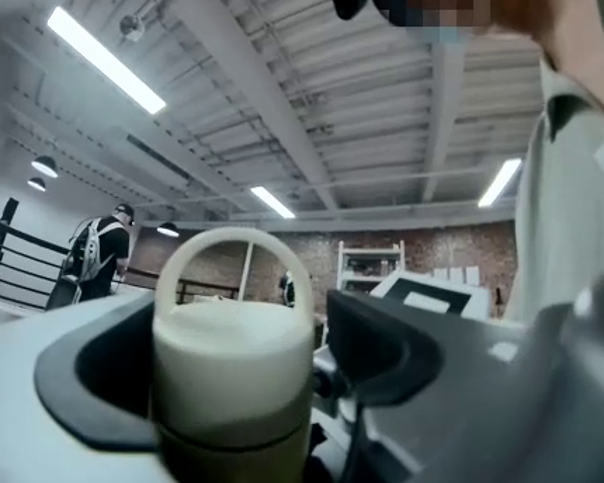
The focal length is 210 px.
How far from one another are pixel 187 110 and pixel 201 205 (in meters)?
2.98

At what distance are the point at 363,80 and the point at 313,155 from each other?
45.06 inches

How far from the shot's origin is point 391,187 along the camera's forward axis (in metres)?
3.41

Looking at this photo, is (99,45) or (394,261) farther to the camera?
(394,261)

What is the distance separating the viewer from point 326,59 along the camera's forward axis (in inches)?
54.64

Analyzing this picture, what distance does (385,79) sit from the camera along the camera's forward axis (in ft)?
5.12

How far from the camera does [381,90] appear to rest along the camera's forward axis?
168.5cm

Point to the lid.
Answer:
(228, 353)

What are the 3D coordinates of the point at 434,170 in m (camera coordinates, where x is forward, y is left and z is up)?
(2.452, -1.681, 0.782)

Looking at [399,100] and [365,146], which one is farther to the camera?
[365,146]

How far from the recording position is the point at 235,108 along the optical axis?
1915 mm

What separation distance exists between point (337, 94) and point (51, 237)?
6.45 meters

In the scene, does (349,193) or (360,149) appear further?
(349,193)

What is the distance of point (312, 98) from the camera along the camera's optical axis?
71.39 inches

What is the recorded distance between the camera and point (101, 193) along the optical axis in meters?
3.80

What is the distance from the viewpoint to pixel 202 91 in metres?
1.65

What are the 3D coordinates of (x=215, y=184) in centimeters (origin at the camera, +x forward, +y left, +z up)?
(334.8, 148.1, 96.3)

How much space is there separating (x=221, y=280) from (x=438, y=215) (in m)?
4.45
